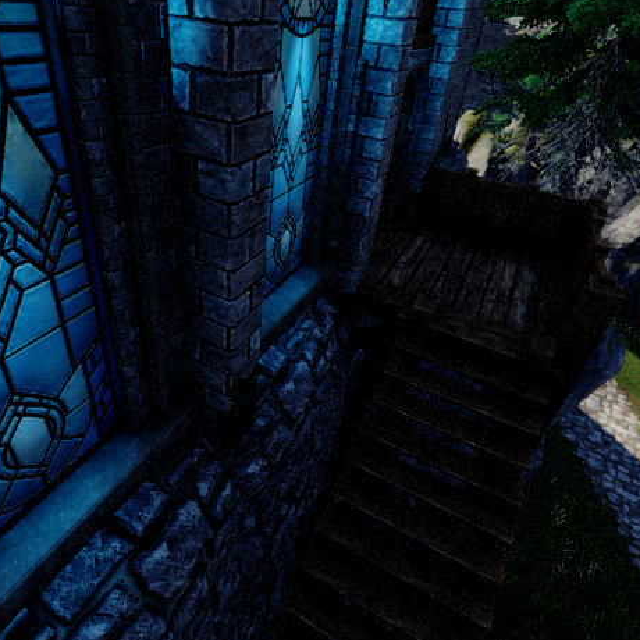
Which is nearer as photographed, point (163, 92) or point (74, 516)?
point (163, 92)

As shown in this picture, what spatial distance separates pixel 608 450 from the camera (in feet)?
50.9

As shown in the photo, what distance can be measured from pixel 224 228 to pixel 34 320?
3.90ft

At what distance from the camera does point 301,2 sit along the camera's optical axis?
337 cm

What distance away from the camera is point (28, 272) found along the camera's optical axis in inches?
83.2

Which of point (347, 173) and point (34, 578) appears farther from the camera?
point (347, 173)

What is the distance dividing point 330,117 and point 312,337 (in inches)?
105

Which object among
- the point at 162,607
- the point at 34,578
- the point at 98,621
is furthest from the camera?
the point at 162,607

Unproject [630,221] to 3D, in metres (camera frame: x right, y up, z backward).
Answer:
(15.16, 4.94, -22.44)

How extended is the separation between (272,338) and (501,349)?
9.36ft

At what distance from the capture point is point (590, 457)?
15179 millimetres

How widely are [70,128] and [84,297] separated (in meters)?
0.94

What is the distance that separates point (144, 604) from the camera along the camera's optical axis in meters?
3.38

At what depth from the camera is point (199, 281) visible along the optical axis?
10.3 ft

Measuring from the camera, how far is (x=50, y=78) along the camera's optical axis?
184 centimetres

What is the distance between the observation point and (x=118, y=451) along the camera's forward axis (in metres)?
3.22

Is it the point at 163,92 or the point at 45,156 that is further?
the point at 163,92

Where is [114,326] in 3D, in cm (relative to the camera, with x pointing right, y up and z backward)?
(-132, -3, -279)

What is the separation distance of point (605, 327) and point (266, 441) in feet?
12.9

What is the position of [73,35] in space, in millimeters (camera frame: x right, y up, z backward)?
(-1087, 1251, -1791)

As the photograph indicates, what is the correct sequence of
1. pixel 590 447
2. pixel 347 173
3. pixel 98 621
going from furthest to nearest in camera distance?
pixel 590 447, pixel 347 173, pixel 98 621

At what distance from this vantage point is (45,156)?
196cm

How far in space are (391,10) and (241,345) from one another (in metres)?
3.68
